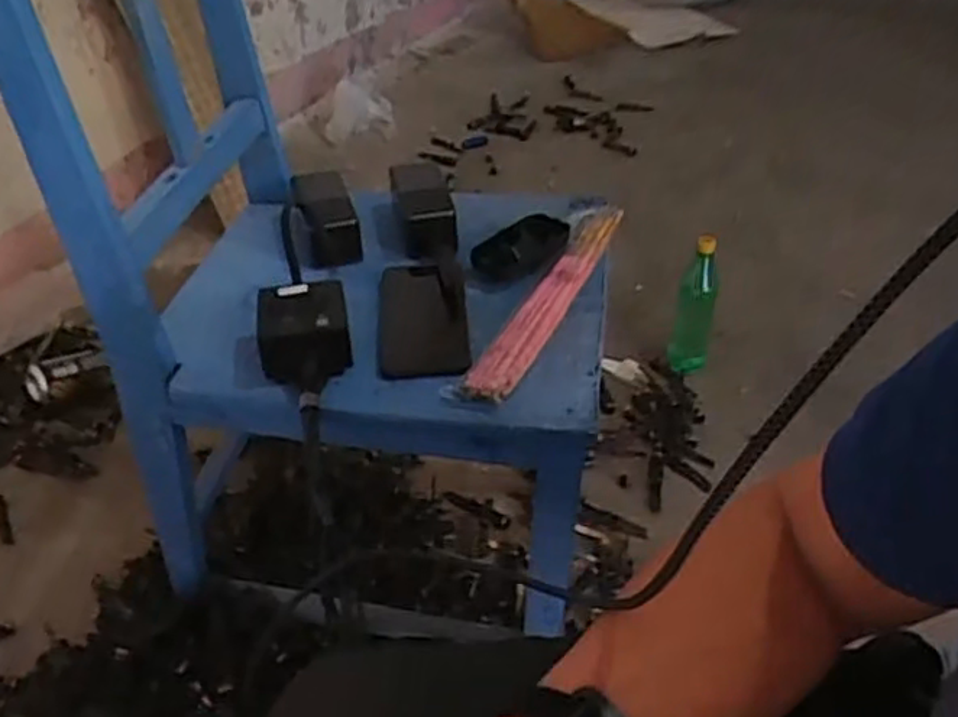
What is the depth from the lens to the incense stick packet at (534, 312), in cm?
75.6
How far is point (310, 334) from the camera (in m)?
0.680
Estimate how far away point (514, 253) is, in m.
0.792
